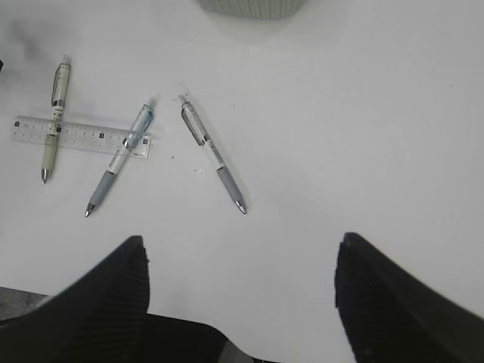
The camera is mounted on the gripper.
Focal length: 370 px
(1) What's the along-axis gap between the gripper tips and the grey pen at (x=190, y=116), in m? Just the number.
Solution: 0.30
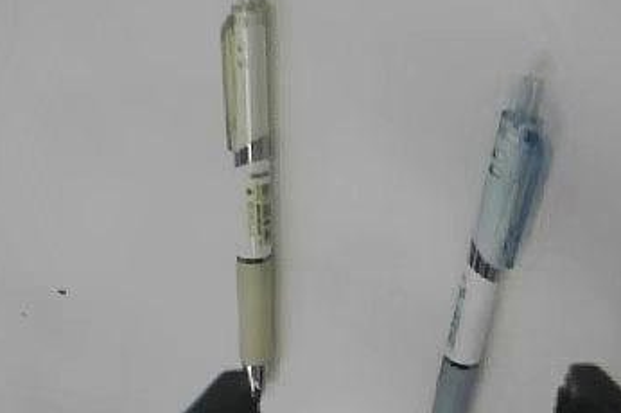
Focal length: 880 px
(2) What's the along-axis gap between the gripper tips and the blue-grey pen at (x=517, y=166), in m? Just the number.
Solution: 0.15
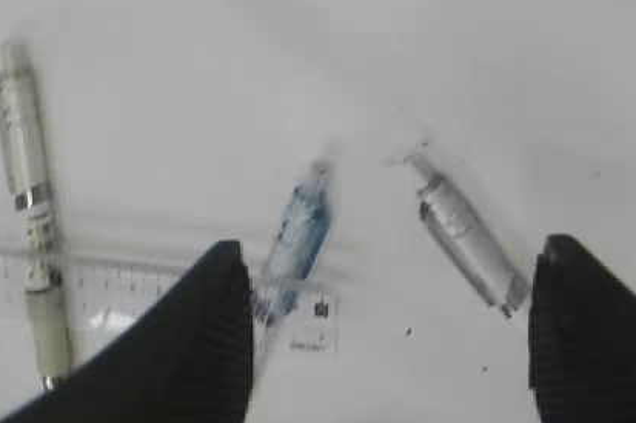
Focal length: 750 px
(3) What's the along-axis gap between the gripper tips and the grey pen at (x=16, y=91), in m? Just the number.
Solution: 0.15
